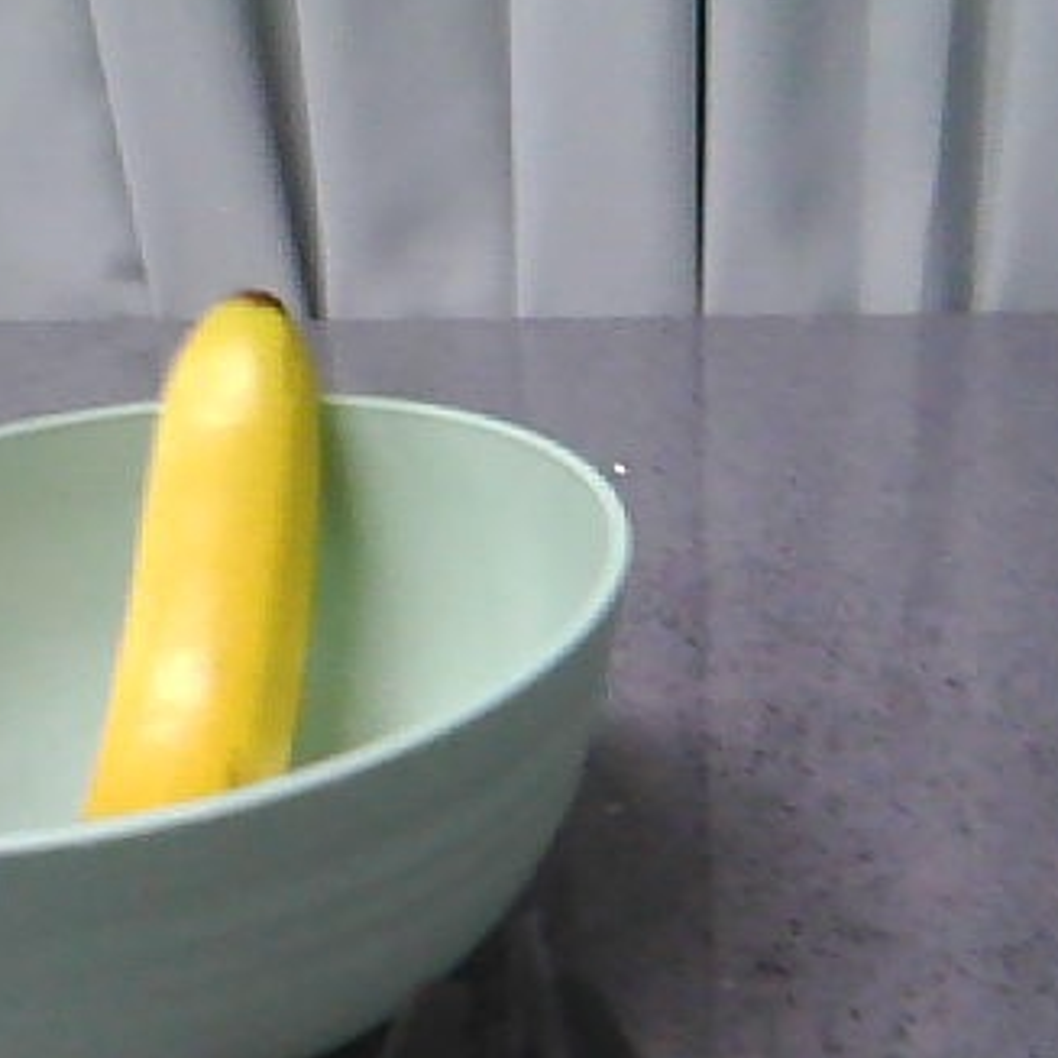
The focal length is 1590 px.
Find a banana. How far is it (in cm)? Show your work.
Location: (208, 681)
Edge pixels: (136, 547), (311, 580)
Size in the image = sqrt((311 - 136)**2 + (580 - 547)**2) = 178 px
Physical size ~ 3.9 cm
Distance = focal length * physical size / size in the image = 1590 * 3.9 / 178 = 34.8 cm
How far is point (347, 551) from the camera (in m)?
0.391
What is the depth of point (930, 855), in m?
0.368
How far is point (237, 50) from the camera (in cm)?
76.2
